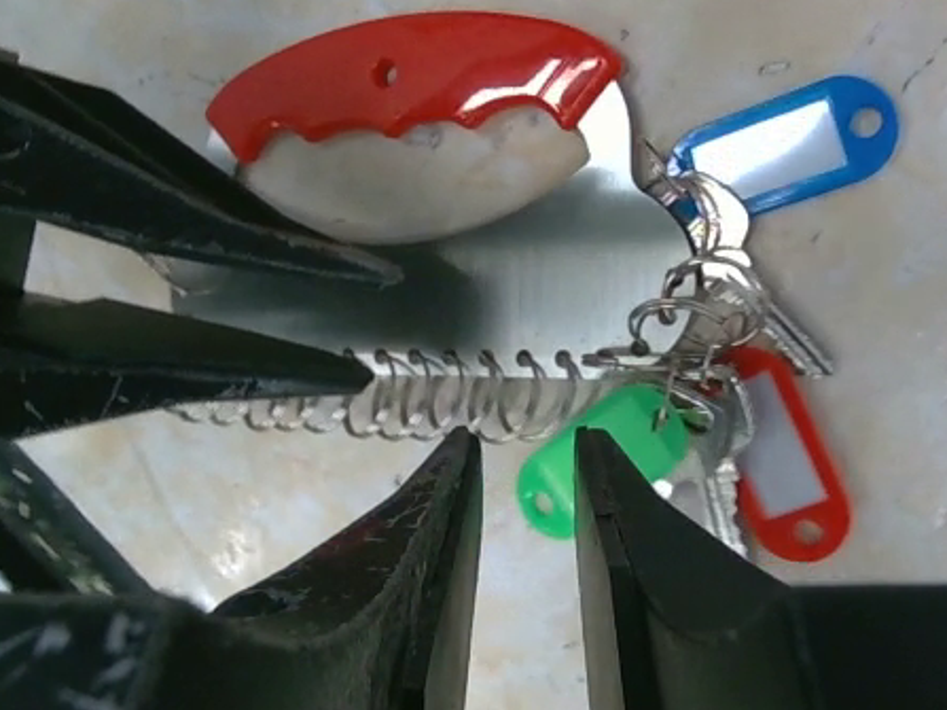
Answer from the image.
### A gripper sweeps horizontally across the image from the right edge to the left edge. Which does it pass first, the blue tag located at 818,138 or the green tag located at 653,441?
the blue tag

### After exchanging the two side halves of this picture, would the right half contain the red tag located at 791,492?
no

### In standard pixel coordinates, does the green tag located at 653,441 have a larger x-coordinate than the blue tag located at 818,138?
no

